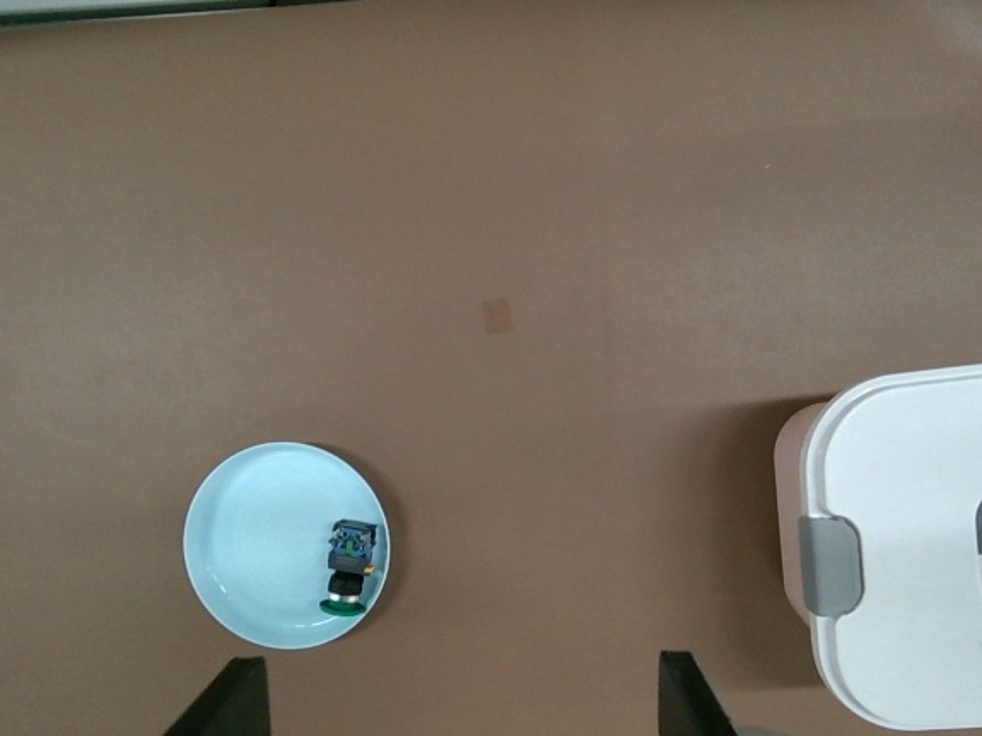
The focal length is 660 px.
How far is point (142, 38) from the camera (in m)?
0.584
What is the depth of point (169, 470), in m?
0.599
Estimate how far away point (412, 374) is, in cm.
58.7
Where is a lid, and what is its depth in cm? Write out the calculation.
Pixel: (926, 467)
Edge pixels: (925, 373), (925, 728)
Span in the image = 728 - 373 = 355 px
Physical span ~ 23.1 cm
Distance = focal length * physical span / span in the image = 660 * 23.1 / 355 = 42.9 cm
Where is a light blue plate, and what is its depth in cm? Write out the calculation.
Pixel: (267, 509)
Edge pixels: (286, 443), (286, 648)
Span in the image = 648 - 443 = 205 px
Physical span ~ 18.1 cm
Distance = focal length * physical span / span in the image = 660 * 18.1 / 205 = 58.3 cm
